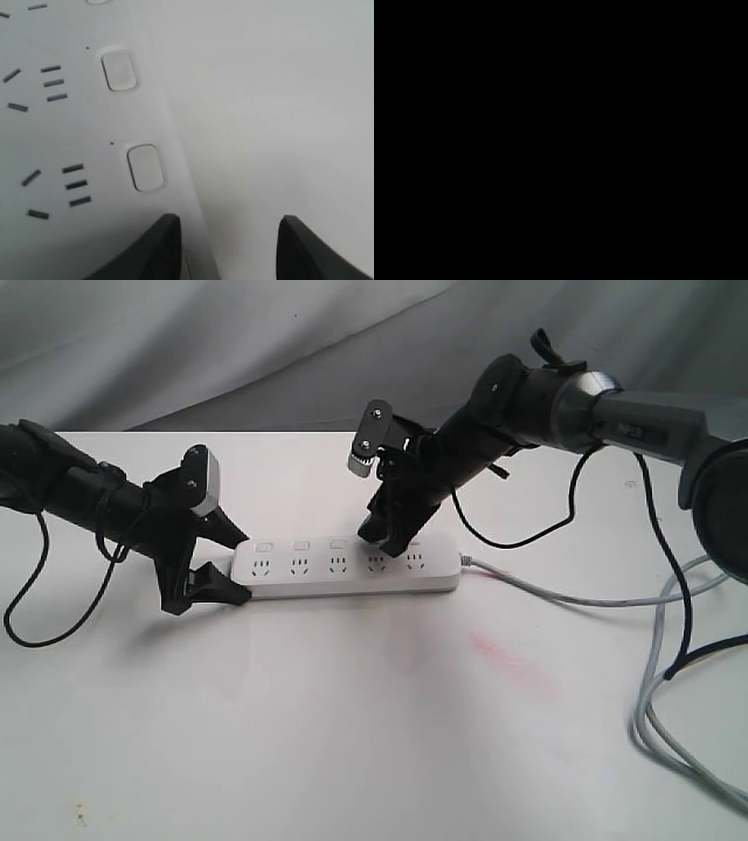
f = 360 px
end effector approach distance the switch at pixel (185, 279) = 7 mm
planar end effector move to the switch at pixel (185, 279) = 16 mm left, then 13 mm down
